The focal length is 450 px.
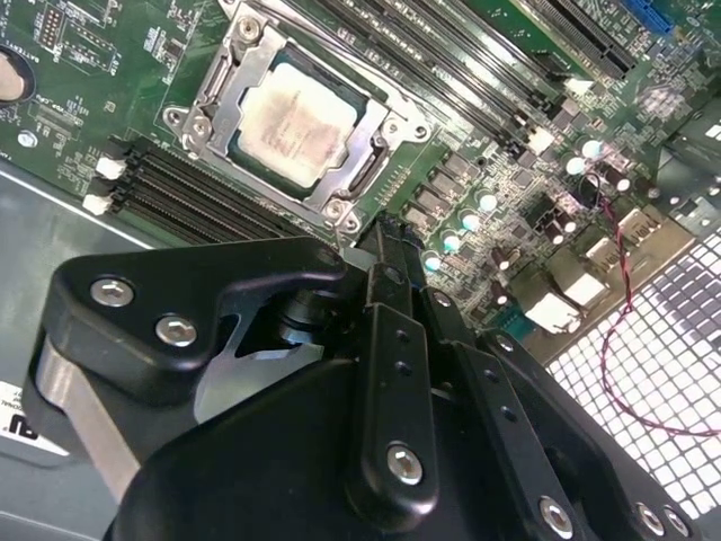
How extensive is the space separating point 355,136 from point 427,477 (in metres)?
0.157

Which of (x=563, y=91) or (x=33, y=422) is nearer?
(x=33, y=422)

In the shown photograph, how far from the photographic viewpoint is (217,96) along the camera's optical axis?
0.608 ft

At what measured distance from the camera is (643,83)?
18.7 centimetres

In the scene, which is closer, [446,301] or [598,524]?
[598,524]

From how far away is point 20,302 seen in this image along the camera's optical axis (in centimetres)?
22.5

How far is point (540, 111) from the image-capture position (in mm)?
182

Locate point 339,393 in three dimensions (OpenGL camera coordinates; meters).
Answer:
(-0.003, -0.022, -0.079)

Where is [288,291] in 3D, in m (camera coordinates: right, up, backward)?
(-0.016, -0.005, -0.102)

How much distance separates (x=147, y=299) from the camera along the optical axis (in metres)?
0.072

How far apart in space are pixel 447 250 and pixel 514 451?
164 mm

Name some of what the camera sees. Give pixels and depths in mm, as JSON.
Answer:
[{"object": "cpu", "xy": [295, 116], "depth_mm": 188}]

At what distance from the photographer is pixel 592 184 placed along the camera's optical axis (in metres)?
0.203

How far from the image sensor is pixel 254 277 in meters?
0.091

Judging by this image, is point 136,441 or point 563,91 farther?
point 563,91

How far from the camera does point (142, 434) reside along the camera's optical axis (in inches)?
2.49

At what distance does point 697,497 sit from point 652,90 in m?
0.158

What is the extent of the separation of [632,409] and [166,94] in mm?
233
